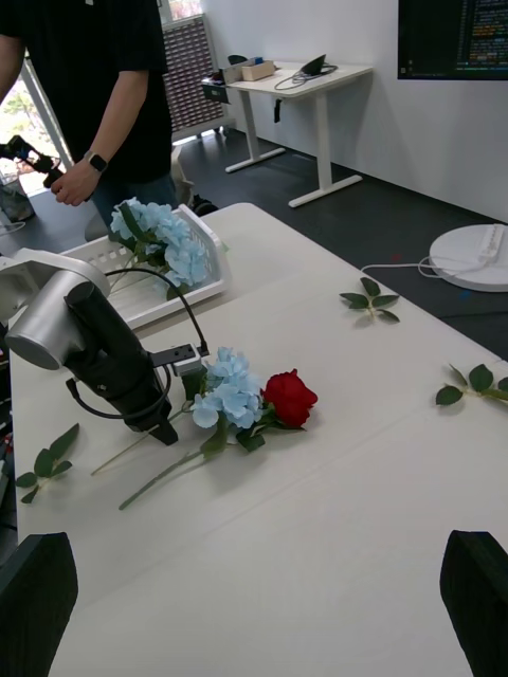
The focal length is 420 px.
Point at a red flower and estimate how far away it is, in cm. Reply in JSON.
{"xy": [291, 400], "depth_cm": 58.0}
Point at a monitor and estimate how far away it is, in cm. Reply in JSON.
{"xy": [428, 38], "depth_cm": 163.5}
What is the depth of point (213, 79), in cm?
308.1
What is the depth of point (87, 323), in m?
0.455
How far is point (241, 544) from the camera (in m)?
0.492
